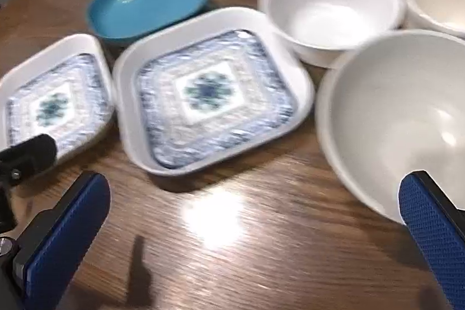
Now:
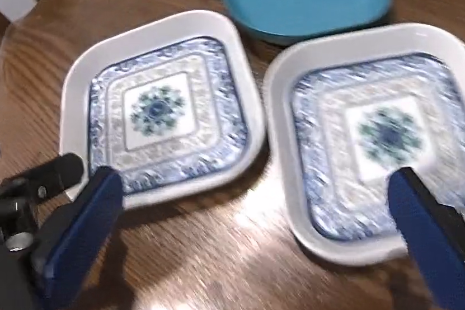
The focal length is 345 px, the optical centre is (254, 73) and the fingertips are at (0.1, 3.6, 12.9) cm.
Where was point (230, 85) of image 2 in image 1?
[98, 82]
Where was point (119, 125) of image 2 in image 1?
[28, 125]
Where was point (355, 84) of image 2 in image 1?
[182, 62]
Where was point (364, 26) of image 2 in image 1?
[183, 19]
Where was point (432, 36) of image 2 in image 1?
[238, 15]
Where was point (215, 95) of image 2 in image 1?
[88, 90]
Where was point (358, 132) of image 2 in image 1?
[184, 93]
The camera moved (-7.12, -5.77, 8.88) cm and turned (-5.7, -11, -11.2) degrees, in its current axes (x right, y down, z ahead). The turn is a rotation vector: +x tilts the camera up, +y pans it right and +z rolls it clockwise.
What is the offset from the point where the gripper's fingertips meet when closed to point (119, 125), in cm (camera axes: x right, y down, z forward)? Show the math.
Same point in image 1: (28, 125)
Lens distortion: significant, but it mostly cancels in the depth
Without the rotation = (28, 125) rotated by (5.7, 11, 11.2) degrees = (111, 53)
Parallax in y = 53 − 125 = -72 px
Pixels from centre = 53 − 73 = -20 px
Depth = (focal length × move down − pixels from centre × move ahead) / parallax = (345 × (-5.77) − (-20) × 8.88) / (-72) = (-1990.65 − (-177.6)) / (-72) = -1813.05 / (-72) = 25.2 cm
Right of the camera ≈ -10.4 cm
Down from the camera ≈ 4.1 cm
From the fingertips = (right, down, depth) − fingertips = (-10.4, 4.1, 25.2) − (0.1, 3.6, 12.9) = (-10.5, 0.5, 12.3) cm
Would closing now pinch that exact spot? no
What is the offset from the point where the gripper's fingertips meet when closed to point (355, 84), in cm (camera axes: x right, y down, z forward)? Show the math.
Same point in image 1: (182, 62)
Lens distortion: small
Without the rotation = (182, 62) rotated by (5.7, 11, 11.2) degrees = (255, 21)
Parallax in x = 255 − 355 = -100 px
Pixels from centre = 255 − 254 = 1 px
Depth = (focal length × move right − pixels from centre × move ahead) / parallax = (345 × (-7.12) − 1 × 8.88) / (-100) = (-2456.4 − 8.88) / (-100) = -2465.28 / (-100) = 24.7 cm
Right of the camera ≈ 7.4 cm
Down from the camera ≈ 0.9 cm
From the fingertips = (right, down, depth) − fingertips = (7.4, 0.9, 24.7) − (0.1, 3.6, 12.9) = (7.3, -2.7, 11.8) cm
Would closing now pinch that exact spot? no
